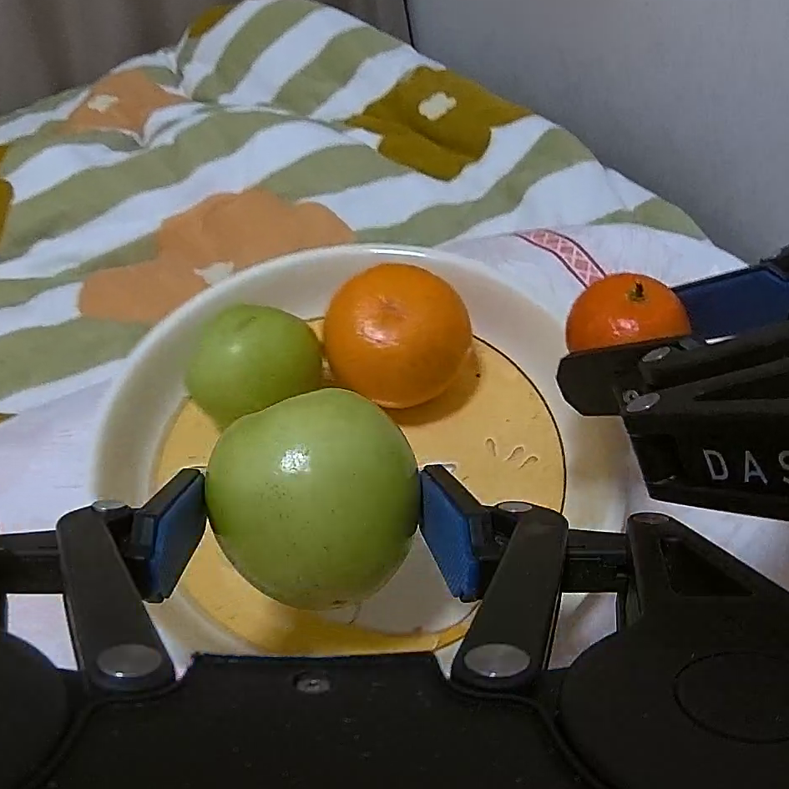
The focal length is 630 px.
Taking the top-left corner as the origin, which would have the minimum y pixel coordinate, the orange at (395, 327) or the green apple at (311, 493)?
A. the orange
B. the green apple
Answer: A
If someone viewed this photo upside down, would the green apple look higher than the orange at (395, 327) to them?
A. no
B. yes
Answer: B
